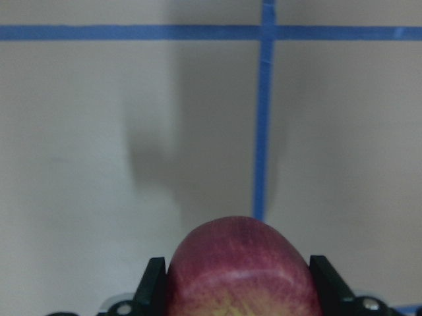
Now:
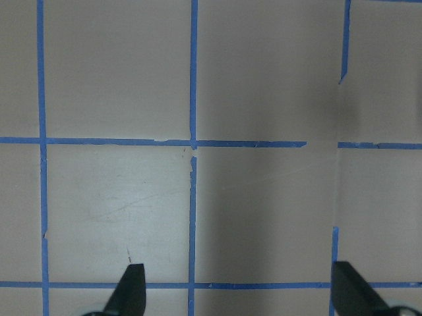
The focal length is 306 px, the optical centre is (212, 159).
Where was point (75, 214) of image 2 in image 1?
out of view
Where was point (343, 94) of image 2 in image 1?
out of view
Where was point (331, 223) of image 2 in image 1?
out of view
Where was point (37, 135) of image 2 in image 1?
out of view
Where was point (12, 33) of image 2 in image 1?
out of view
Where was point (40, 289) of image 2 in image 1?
out of view
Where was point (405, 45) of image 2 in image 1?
out of view
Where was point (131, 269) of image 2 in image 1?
on the gripper
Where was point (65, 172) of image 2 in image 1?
out of view
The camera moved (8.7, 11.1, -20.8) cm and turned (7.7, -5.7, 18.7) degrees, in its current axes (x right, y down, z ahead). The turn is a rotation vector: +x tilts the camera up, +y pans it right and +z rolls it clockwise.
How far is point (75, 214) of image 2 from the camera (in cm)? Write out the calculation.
Match in image 1: out of view, so can't triangulate
Depth ≈ 49.6 cm
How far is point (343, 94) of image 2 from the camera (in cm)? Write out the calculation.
Match in image 1: out of view, so can't triangulate
Depth ≈ 49.5 cm
